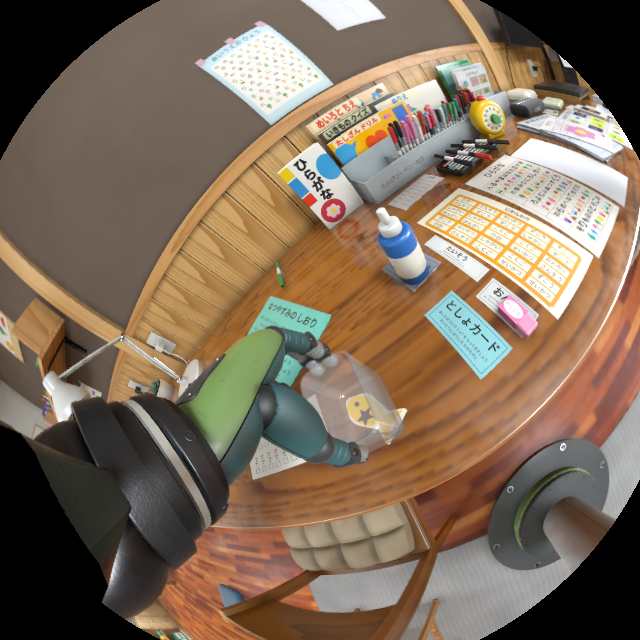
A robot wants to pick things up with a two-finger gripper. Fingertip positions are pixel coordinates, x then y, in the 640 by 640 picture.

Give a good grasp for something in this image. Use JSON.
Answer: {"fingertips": [[375, 243], [412, 221]]}

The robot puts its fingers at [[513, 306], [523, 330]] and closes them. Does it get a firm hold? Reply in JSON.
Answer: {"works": false, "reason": "too_narrow"}

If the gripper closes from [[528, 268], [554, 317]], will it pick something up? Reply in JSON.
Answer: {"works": false, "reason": "misses"}

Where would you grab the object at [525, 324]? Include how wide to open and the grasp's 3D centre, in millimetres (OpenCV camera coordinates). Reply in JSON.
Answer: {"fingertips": [[504, 331], [528, 306]], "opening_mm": 45, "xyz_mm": [208, -1, 160]}

